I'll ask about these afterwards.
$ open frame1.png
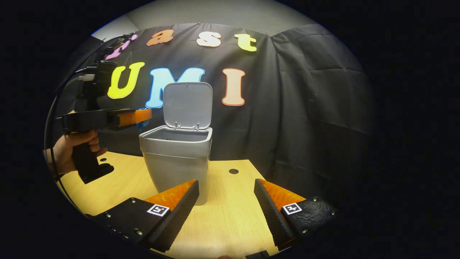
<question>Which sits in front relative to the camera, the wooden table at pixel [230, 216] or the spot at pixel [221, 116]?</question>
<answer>The wooden table at pixel [230, 216], it seems.</answer>
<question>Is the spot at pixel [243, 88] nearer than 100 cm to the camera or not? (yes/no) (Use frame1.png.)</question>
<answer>Yes.</answer>
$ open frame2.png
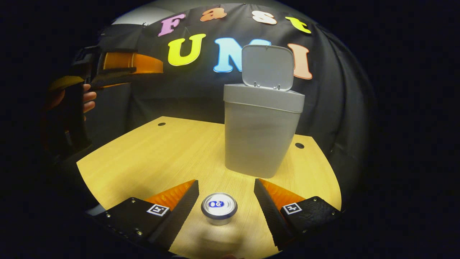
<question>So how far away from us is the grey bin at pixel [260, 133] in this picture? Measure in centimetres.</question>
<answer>The grey bin at pixel [260, 133] sits about 26.2 cm away.</answer>
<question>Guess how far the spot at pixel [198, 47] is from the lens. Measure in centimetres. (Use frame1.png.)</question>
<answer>I'd estimate 57.7 cm.</answer>
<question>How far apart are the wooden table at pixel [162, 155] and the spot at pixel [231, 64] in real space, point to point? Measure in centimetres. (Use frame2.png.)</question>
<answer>Somewhere around 64.4 cm.</answer>
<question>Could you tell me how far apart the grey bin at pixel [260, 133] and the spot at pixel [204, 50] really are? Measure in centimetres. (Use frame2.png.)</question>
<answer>About 69.4 cm.</answer>
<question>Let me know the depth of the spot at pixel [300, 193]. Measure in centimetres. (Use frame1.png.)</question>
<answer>Roughly 62.0 cm from the viewpoint.</answer>
